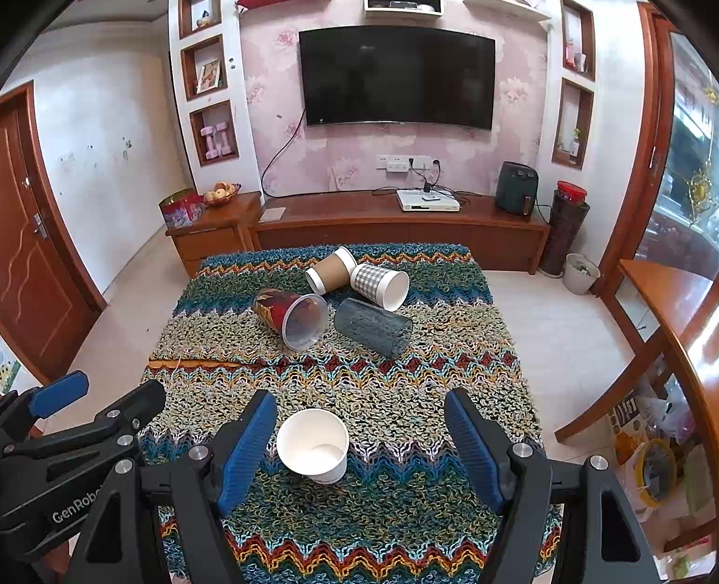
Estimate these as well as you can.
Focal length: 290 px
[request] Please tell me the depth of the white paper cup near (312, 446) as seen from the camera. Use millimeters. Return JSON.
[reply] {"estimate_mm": 307}
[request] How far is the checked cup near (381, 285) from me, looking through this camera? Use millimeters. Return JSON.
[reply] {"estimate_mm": 460}
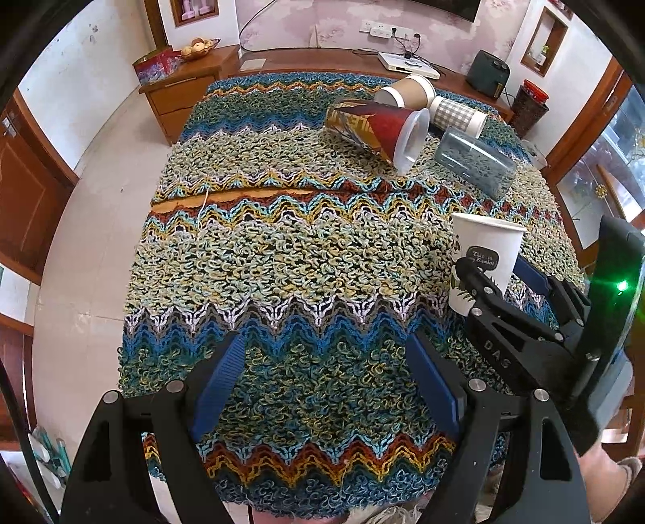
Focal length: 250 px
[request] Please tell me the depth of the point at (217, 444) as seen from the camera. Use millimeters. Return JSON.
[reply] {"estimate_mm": 169}
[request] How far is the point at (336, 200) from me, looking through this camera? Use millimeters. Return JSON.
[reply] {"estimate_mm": 262}
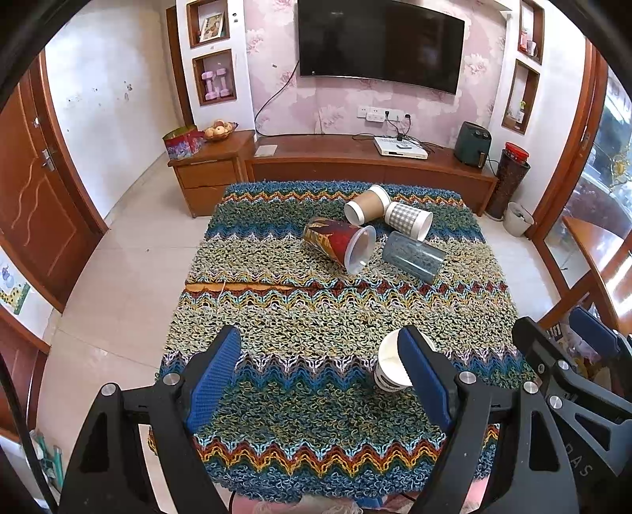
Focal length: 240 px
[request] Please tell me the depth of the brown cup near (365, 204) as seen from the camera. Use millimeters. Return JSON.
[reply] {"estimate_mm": 474}
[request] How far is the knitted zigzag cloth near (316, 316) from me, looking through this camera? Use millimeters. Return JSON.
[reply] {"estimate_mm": 381}
